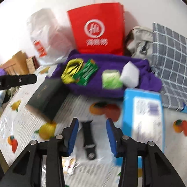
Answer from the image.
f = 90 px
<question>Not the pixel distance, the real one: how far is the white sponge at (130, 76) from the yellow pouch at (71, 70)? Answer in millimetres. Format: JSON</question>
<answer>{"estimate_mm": 200}</answer>
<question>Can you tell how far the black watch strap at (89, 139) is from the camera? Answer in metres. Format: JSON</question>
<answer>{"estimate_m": 0.18}</answer>
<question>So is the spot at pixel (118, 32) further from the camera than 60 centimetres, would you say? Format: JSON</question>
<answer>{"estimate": false}</answer>
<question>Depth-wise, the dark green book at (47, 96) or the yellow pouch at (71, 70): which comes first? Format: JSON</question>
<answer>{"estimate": "dark green book"}</answer>
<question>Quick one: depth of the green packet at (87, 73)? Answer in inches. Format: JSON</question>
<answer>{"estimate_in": 12}</answer>
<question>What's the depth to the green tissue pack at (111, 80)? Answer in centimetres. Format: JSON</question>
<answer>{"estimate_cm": 26}</answer>
